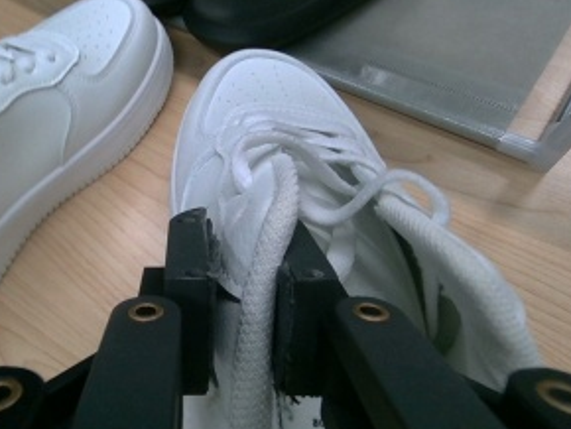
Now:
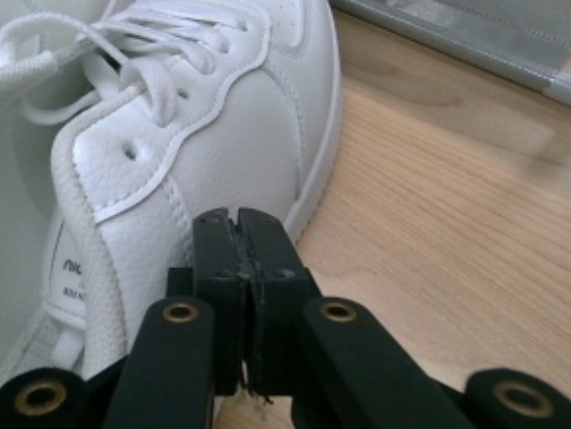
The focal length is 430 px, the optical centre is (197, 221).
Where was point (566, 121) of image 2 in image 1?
[516, 170]
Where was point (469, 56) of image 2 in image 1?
[434, 120]
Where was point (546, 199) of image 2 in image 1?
[509, 236]
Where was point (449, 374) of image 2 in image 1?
hidden
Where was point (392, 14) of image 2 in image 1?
[368, 88]
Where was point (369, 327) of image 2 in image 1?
on the gripper
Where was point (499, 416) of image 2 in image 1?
on the gripper
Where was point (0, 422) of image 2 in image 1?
on the gripper
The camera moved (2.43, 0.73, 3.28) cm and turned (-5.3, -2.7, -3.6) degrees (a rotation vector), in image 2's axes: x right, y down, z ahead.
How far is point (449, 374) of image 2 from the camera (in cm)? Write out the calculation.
Same point in image 1: hidden, so can't triangulate
Depth ≈ 15.0 cm
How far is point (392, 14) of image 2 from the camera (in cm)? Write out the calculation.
Same point in image 1: (368, 88)
Lens distortion: small
With the camera's turn undone = (368, 88) rotated by (5.3, 2.7, 3.6) degrees = (408, 52)
Shift in y = 52 − 14 = 38 px
Pixels from centre = 52 − 221 = -169 px
Depth = (focal length × move down − pixels from centre × move ahead) / shift = (430 × 0.73 − (-169) × 3.28) / 38 = (313.9 − (-554.32)) / 38 = 868.22 / 38 = 22.8 cm
